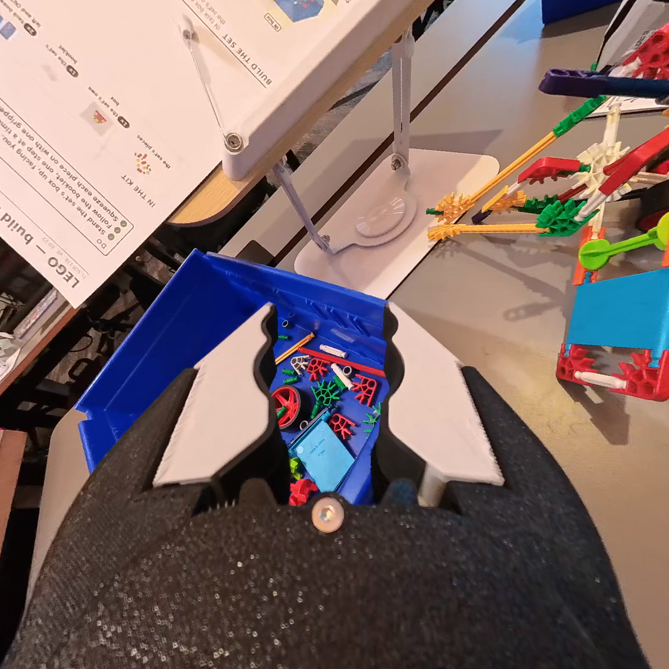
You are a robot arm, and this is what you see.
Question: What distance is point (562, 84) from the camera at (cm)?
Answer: Depth: 11.8 centimeters.

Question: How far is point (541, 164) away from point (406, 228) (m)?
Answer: Straight line: 0.143 meters.

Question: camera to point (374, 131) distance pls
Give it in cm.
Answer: Roughly 45.1 centimeters.

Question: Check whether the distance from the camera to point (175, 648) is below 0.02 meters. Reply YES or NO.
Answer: NO

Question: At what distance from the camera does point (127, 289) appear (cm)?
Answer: Its depth is about 182.0 centimeters.

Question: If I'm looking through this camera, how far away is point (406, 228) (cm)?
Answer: It's roughly 31.0 centimeters from the lens.

